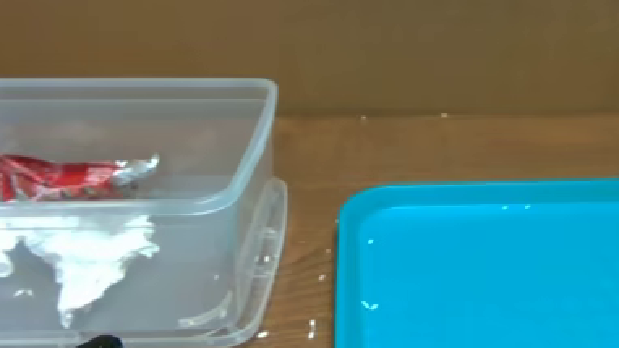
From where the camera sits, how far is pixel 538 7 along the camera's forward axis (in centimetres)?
54.3

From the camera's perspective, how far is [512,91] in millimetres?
593

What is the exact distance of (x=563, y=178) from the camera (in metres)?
0.470

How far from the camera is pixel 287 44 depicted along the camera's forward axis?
0.586 meters

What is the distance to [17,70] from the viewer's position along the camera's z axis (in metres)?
0.622

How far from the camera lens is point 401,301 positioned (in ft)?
1.115

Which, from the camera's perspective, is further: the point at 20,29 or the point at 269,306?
the point at 20,29

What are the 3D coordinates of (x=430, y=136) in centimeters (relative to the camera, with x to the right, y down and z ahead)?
(13.2, -4.1, 56.1)

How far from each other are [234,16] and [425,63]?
8.39 inches

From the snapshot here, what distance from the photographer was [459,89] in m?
0.597

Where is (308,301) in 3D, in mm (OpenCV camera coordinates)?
(1, 85, 351)

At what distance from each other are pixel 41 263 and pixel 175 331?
8.5 centimetres

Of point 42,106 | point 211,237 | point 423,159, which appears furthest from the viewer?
point 423,159

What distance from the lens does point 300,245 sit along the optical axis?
0.408 meters

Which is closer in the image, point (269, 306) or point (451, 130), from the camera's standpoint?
point (269, 306)

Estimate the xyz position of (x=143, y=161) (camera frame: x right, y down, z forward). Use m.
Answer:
(-0.131, -0.010, 0.447)

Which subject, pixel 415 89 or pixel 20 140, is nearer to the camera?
pixel 20 140

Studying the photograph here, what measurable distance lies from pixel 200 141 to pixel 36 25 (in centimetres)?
27.1

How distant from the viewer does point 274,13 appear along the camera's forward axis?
57.0 cm

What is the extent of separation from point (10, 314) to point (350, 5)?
1.336ft

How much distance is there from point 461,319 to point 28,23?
1.748 ft

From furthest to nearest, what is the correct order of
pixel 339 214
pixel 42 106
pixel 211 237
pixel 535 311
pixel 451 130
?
pixel 451 130 → pixel 42 106 → pixel 339 214 → pixel 535 311 → pixel 211 237

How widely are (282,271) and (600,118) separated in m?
0.436
